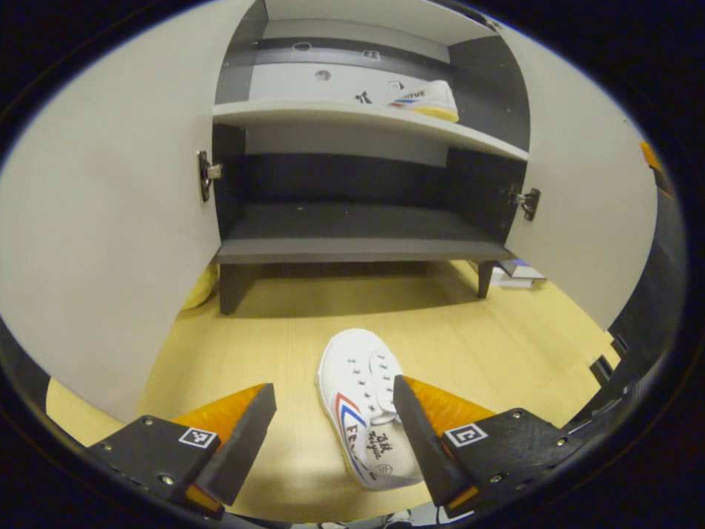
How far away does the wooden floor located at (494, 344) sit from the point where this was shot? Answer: Around 31.0cm.
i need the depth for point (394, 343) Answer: Around 31.0cm.
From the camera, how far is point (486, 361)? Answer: Around 28.0cm.
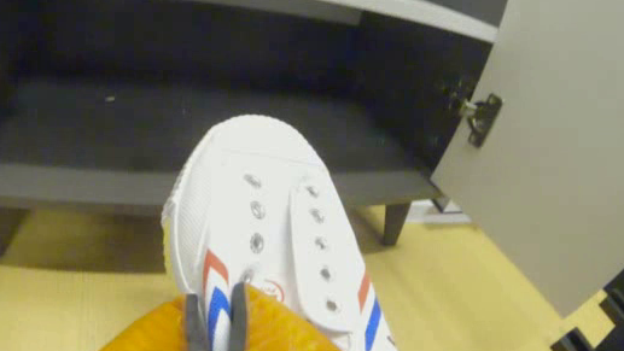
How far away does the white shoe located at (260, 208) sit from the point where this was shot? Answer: Around 15.1cm.
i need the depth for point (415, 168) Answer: Around 45.1cm.
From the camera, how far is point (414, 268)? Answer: Around 47.4cm.
